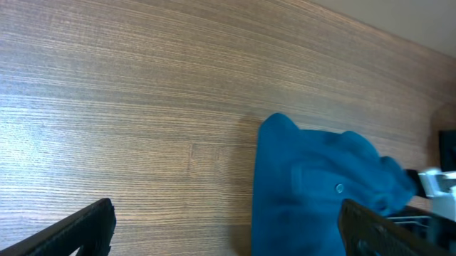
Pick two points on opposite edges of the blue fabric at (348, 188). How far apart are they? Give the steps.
Physical size ≈ 23.0 cm
Edge pixels: (253, 184), (414, 191)
Apparent size = √((414 - 253)² + (191 - 184)²) = 161 px
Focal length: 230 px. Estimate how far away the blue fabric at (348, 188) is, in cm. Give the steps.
Distance = focal length × physical size / apparent size = 230 × 23.0 / 161 = 32.9 cm
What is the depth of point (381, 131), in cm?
43.7
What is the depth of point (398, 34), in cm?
49.6
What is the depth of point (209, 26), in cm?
33.9
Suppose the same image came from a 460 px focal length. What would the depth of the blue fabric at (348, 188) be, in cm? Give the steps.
Distance = focal length × physical size / apparent size = 460 × 23.0 / 161 = 65.7 cm
